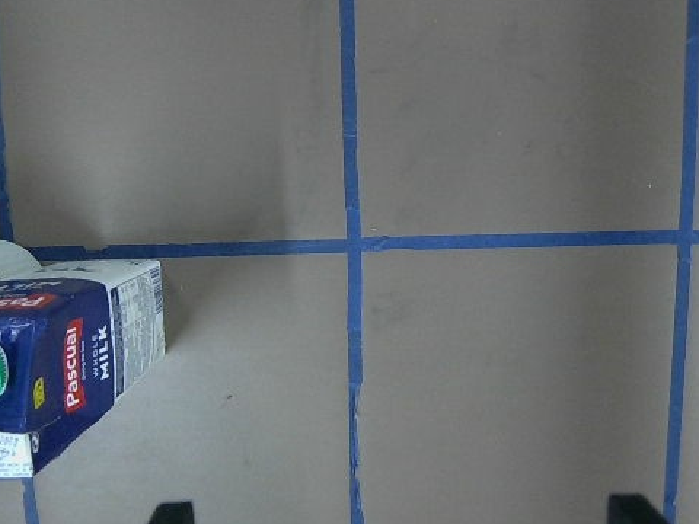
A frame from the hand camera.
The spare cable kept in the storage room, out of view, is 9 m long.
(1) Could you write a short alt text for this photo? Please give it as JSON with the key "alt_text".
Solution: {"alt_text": "A blue and white Pascual whole milk carton at the left of a grey-brown surface marked into a grid with blue tape"}
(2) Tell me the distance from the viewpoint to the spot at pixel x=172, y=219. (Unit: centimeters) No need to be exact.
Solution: I'd say 47 cm.
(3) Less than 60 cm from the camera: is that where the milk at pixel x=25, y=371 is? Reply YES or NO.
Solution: YES
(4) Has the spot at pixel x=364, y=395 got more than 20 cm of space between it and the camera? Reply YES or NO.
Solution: YES
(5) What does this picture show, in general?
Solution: It shows a Pascual milk carton at the left side of a plain grey-brown surface divided into a grid by strips of blue tape.
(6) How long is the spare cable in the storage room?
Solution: 9 m
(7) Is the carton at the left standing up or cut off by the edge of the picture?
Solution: It is partly cut off by the left edge of the picture.
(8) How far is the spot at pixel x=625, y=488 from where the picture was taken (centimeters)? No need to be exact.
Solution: Roughly 51 cm.
